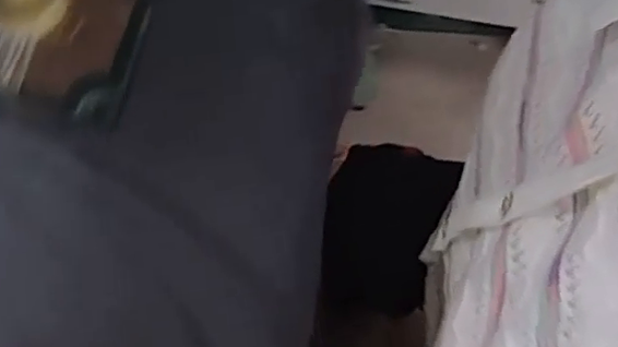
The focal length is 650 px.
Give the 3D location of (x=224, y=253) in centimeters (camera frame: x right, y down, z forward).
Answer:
(-4.8, 4.5, 36.9)

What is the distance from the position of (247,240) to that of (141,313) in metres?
0.07

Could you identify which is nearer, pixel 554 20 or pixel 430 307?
pixel 554 20

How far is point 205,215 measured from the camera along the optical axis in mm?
377

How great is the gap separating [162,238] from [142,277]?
0.02m

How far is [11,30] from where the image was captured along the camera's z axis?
35.6cm

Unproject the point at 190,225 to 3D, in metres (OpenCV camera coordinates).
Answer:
(-0.068, 0.030, 0.371)

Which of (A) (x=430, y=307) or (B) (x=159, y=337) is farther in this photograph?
(A) (x=430, y=307)

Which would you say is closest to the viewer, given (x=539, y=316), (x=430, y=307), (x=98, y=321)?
(x=539, y=316)

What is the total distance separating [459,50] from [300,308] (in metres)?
0.73

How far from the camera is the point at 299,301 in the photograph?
0.37 meters

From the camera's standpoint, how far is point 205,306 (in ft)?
1.19

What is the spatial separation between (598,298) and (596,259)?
0.49 inches

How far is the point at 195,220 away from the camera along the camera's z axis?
37.4 centimetres

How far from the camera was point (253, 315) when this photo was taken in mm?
363

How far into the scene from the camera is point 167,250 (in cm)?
36.4

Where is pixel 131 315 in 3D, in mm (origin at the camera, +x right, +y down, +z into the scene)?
(-97, 77, 354)

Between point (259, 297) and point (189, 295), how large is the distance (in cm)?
3.9

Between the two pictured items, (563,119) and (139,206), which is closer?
(563,119)

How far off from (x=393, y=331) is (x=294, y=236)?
7.48 inches

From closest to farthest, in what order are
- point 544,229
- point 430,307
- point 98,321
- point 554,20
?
point 544,229 → point 554,20 → point 98,321 → point 430,307

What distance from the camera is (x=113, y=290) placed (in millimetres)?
354

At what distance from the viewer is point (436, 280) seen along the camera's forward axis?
1.409ft
